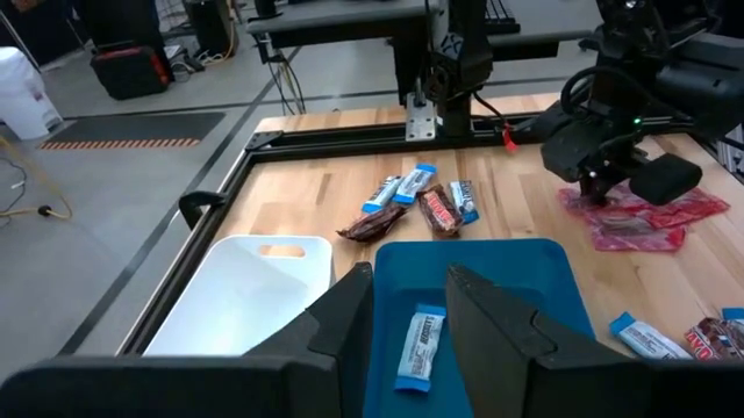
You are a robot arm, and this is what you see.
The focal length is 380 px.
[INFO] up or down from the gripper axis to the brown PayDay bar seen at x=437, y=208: Down
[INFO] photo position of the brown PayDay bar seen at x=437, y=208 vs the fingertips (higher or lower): Higher
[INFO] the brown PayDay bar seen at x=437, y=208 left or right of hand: Right
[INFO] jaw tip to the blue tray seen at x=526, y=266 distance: 323 millimeters
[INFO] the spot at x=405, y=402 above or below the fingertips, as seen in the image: Below
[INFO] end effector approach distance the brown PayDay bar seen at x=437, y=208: 382 millimeters
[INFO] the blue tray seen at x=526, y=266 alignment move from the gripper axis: Right by 147 millimeters and down by 132 millimeters
